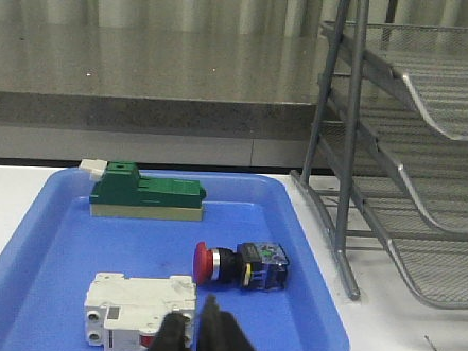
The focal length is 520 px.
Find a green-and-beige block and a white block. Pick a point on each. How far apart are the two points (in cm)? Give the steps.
Green-and-beige block: pixel (148, 195), depth: about 54.4 cm
White block: pixel (138, 312), depth: about 35.5 cm
Offset in the image plane: about 9.3 cm
Depth offset = 54.4 - 35.5 = 18.9 cm
Distance = sqrt(offset in the image plane^2 + depth offset^2) = sqrt(9.3^2 + 18.9^2) = 21.1 cm
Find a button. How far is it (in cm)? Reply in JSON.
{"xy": [241, 266], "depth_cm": 43.6}
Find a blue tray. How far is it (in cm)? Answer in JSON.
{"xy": [31, 308], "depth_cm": 40.9}
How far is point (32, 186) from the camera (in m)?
0.621
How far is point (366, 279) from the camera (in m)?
0.479
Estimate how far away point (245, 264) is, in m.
0.430
